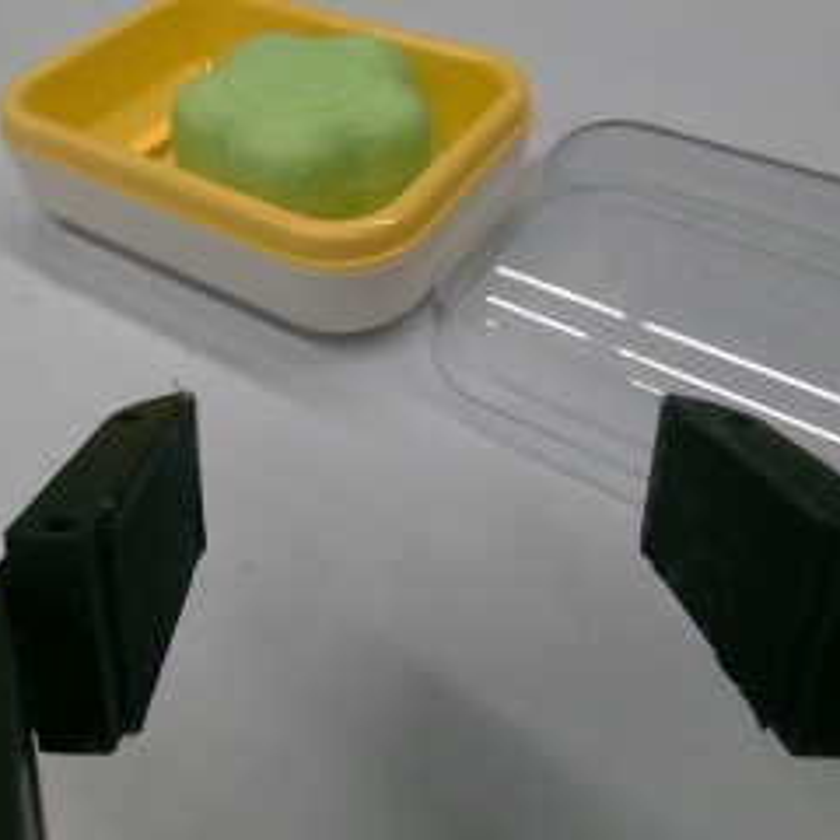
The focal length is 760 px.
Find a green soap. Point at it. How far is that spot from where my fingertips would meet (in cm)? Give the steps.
Where the fingertips would meet: at (419, 464), depth ~ 11.2 cm
Green soap: at (302, 127), depth ~ 17.2 cm
Ahead = object depth - fingertip depth = 17.2 - 11.2 = 6.0 cm
Right of the fingertips ~ -2.2 cm
Down from the fingertips ~ -7.3 cm
Total distance = sqrt(ahead**2 + right**2 + down**2) = sqrt(6.0**2 + (-2.2)**2 + (-7.3)**2) = 9.7 cm
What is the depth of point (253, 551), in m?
0.156
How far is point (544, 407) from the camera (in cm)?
17.5
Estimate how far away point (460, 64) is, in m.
0.208
